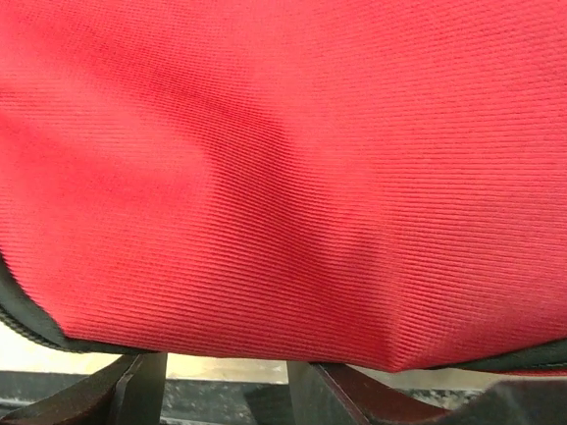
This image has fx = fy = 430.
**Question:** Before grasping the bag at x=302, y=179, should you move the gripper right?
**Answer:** yes

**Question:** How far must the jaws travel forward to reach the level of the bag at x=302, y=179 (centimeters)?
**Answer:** ~1.4 centimeters

